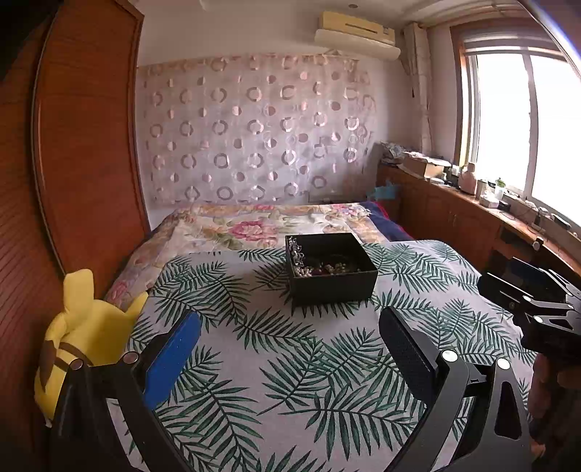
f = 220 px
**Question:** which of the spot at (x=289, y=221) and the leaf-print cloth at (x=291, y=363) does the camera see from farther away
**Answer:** The spot at (x=289, y=221)

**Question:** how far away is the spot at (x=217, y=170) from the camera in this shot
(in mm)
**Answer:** 1964 millimetres

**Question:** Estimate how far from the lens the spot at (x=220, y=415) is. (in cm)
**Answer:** 17.9 centimetres

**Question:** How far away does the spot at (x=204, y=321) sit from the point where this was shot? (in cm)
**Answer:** 29.8 centimetres

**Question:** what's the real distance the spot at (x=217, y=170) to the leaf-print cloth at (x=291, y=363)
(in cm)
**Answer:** 204.9 centimetres

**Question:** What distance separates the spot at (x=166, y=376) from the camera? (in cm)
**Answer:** 7.0 centimetres

